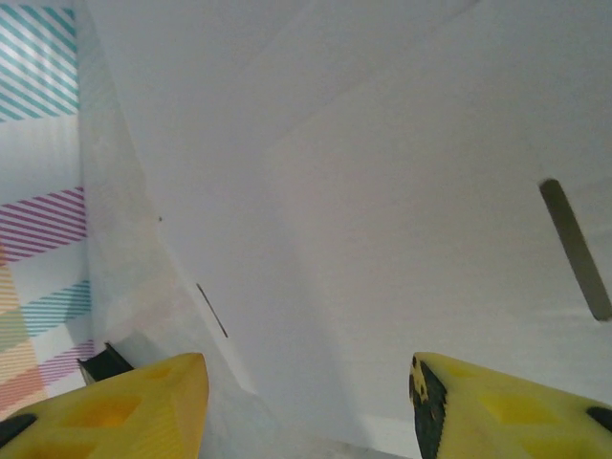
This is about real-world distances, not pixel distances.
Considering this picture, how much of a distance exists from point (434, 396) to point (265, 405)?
0.245 metres

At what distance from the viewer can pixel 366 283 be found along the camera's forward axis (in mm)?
178

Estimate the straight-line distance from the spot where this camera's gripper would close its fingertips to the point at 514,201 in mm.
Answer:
88

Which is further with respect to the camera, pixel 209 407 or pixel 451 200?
pixel 209 407

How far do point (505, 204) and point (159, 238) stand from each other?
26.1 cm

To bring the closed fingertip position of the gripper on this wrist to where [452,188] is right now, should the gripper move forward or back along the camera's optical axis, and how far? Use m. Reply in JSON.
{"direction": "forward", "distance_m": 0.043}

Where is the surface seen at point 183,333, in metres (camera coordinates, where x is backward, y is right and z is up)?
(-0.347, -0.110, -0.095)

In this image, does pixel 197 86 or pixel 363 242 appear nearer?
pixel 363 242

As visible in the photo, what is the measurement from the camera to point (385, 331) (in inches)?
7.14

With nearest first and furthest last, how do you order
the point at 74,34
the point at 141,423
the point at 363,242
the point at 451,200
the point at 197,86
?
the point at 141,423, the point at 451,200, the point at 363,242, the point at 197,86, the point at 74,34

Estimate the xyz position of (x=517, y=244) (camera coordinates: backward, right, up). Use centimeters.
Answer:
(-12.7, 7.4, -0.5)

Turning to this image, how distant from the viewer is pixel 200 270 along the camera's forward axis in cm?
28.1

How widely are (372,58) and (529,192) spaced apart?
0.235 feet

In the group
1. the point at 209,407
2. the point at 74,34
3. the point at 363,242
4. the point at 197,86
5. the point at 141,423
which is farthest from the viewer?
the point at 209,407

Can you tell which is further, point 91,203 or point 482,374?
point 91,203

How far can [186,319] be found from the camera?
330 millimetres

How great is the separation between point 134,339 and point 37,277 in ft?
0.433

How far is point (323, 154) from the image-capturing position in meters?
0.168

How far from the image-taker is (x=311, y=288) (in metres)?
0.206

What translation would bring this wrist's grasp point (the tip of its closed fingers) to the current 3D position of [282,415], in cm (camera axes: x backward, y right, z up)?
(-18.6, -1.6, -10.3)

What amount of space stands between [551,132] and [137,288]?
37.6 centimetres

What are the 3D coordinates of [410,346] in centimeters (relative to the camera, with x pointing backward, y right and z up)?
(-17.4, 5.1, -5.4)

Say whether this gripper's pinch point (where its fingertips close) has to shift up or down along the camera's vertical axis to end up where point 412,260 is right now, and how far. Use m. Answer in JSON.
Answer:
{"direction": "up", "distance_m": 0.023}

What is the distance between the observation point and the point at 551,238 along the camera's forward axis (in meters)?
0.120

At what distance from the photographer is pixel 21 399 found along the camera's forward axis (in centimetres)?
60.1

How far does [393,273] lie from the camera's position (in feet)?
0.544

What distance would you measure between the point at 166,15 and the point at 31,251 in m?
0.326
